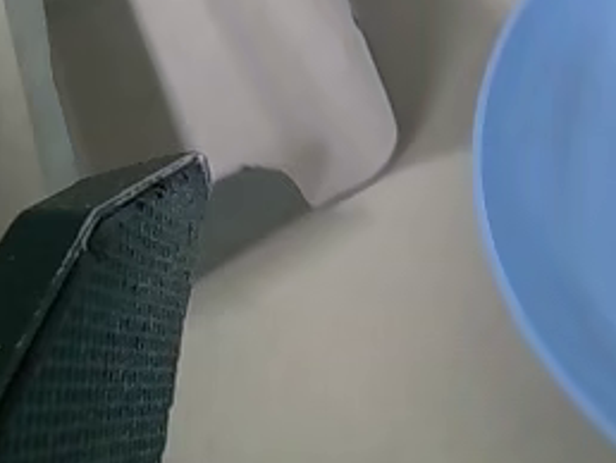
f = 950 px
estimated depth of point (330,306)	9 in
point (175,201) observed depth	4 in
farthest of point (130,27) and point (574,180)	Point (130,27)
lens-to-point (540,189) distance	8 in
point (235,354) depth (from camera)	9 in
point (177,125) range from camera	11 in
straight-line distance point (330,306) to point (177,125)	3 in
